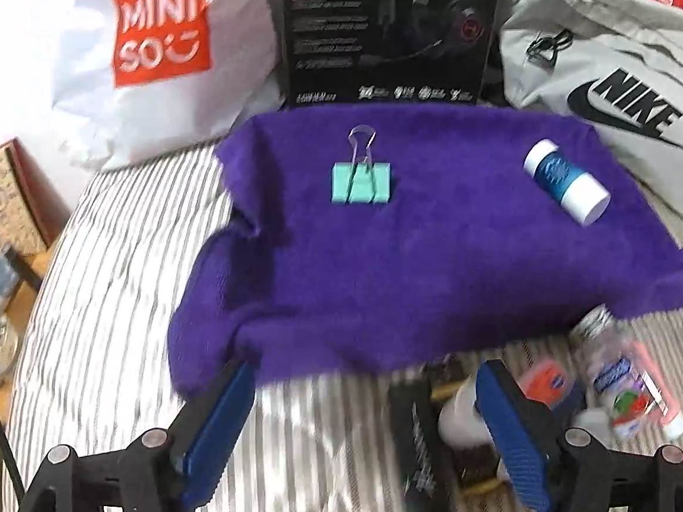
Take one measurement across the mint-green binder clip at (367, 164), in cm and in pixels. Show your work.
True span ≈ 4.0 cm
Endpoints: (335, 164), (389, 164)
Span in pixels = 389 − 335 = 54 px
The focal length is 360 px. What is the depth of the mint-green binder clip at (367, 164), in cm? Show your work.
Depth = focal length × true span ÷ span in pixels = 360 × 4.0 ÷ 54 = 26.7 cm
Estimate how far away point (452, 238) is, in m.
0.245
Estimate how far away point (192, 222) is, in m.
0.258
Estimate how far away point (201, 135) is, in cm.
29.5
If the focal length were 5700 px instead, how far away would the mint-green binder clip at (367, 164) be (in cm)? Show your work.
Depth = focal length × true span ÷ span in pixels = 5700 × 4.0 ÷ 54 = 422.2 cm
